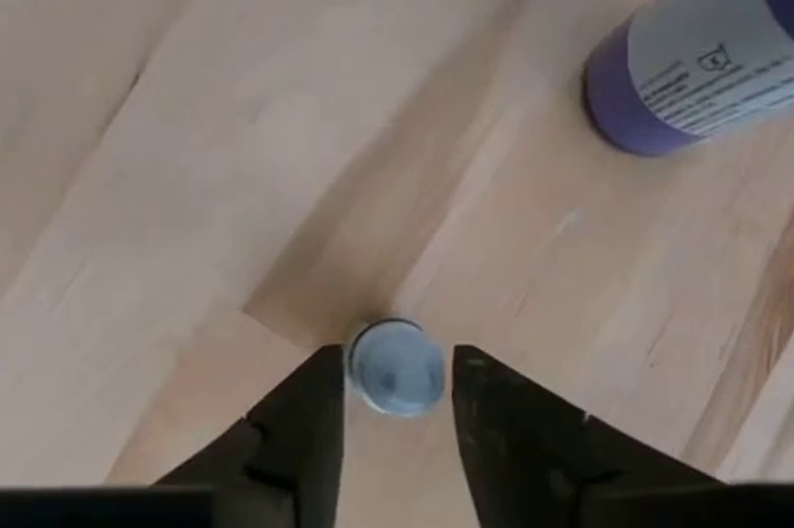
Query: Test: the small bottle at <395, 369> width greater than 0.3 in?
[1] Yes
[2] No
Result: [1]
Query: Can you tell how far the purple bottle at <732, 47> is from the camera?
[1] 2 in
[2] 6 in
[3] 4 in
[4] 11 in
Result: [3]
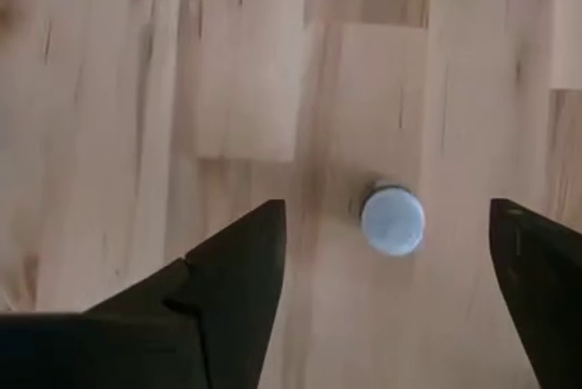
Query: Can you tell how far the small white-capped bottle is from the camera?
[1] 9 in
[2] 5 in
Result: [2]
